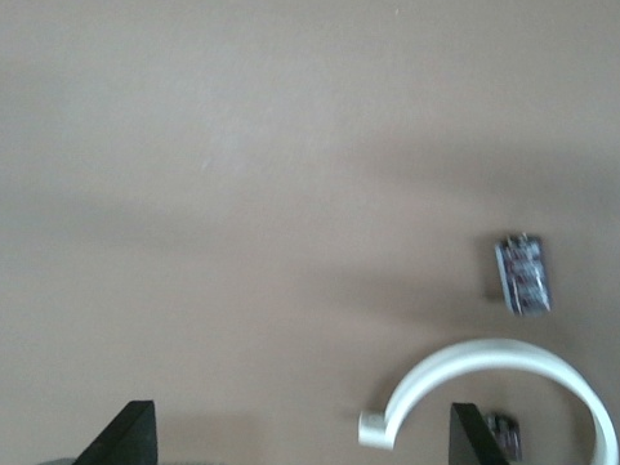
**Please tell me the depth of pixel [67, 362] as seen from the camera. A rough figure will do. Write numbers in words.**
forty-two centimetres

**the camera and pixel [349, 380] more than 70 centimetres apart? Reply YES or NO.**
NO

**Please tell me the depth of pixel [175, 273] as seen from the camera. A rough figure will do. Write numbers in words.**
thirty-nine centimetres

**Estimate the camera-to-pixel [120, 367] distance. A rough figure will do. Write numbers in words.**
forty-one centimetres

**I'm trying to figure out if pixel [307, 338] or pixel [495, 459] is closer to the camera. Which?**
pixel [495, 459]

